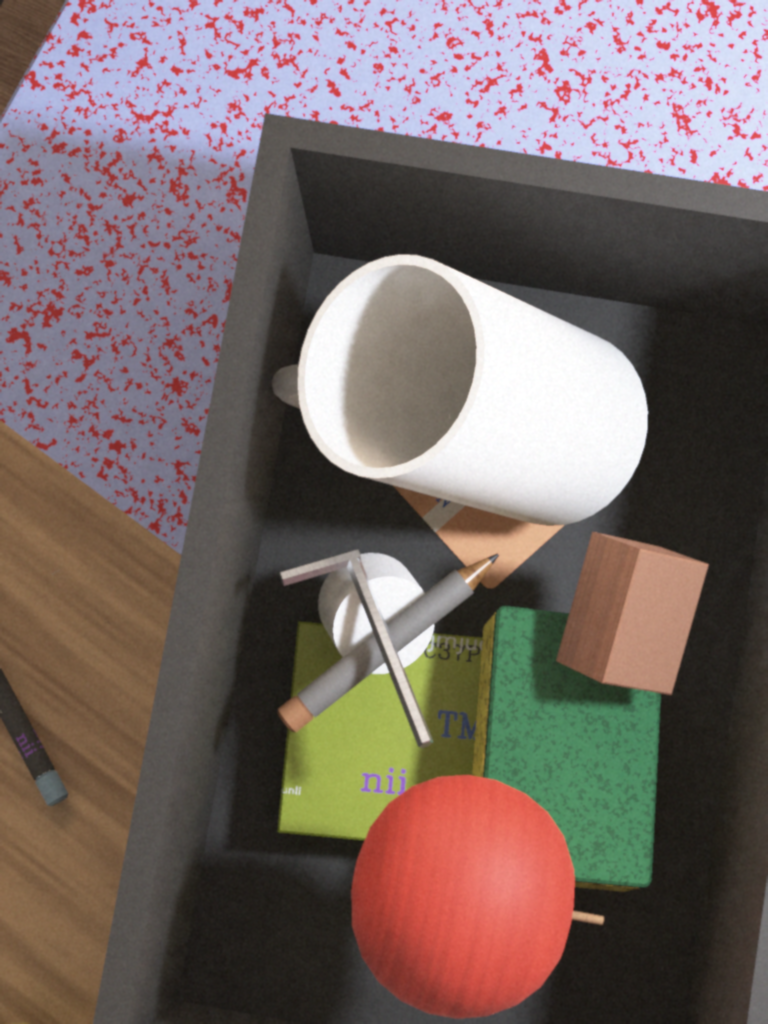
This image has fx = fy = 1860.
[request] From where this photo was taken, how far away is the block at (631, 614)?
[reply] ~58.4 cm
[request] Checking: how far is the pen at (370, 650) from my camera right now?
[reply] ~61.6 cm
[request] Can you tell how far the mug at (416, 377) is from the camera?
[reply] ~63.9 cm
